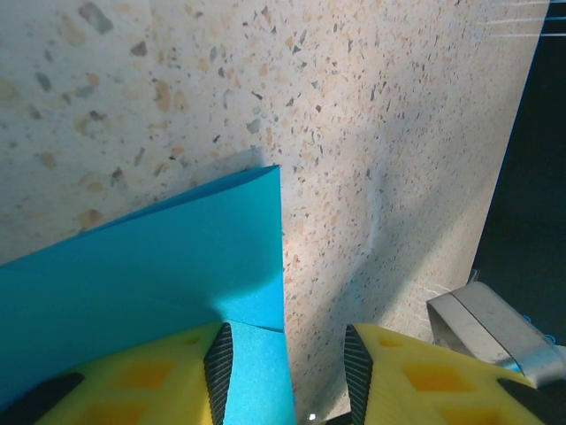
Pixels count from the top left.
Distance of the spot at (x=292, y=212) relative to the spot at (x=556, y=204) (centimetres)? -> 53.8 cm or so.
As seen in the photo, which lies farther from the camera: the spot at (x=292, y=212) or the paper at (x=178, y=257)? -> The spot at (x=292, y=212) is further away.
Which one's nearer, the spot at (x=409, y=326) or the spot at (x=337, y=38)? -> the spot at (x=337, y=38)
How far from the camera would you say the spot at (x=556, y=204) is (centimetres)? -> Estimated at 48.4 cm.
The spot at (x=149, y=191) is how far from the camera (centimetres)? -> I'd say 6.9 cm.
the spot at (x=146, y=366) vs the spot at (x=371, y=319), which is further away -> The spot at (x=371, y=319) sits farther back.
